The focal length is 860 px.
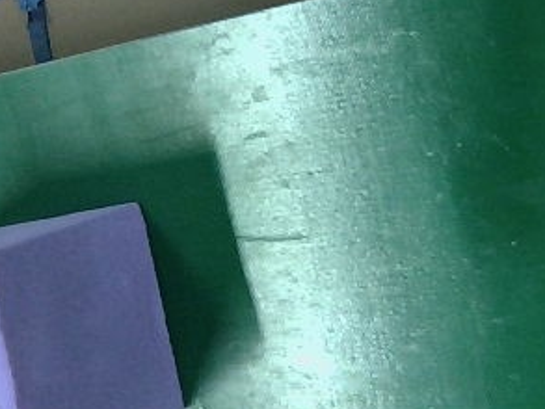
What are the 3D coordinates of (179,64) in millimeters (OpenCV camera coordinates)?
(-24, -37, 226)

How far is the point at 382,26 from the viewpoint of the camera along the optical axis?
0.665 feet

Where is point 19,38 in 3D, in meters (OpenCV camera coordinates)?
(-0.095, -0.063, 0.327)

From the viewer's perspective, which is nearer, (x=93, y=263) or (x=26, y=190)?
(x=93, y=263)

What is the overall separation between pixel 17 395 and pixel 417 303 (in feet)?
0.307

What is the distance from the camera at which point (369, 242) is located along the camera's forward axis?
213 mm

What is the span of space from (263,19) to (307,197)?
0.152 ft

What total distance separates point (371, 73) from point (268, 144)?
0.033 meters

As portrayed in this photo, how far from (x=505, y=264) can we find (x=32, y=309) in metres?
0.108

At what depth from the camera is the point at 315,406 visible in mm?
225

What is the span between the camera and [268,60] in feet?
0.708

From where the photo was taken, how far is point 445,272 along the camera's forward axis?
20.7cm

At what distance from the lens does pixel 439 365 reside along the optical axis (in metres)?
0.210

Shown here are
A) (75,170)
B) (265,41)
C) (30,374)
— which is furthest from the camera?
(75,170)

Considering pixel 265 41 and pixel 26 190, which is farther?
pixel 26 190

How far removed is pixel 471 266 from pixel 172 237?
8.1 centimetres

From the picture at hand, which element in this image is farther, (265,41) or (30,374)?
(265,41)

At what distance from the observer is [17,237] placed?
213 millimetres

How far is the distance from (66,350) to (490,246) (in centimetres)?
10.1

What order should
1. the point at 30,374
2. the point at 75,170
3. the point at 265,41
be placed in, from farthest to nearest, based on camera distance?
1. the point at 75,170
2. the point at 265,41
3. the point at 30,374

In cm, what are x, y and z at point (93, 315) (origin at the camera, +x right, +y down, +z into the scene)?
(-4.3, 2.7, 21.2)

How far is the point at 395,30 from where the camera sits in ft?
0.661

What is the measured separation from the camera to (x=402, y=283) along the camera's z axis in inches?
8.32
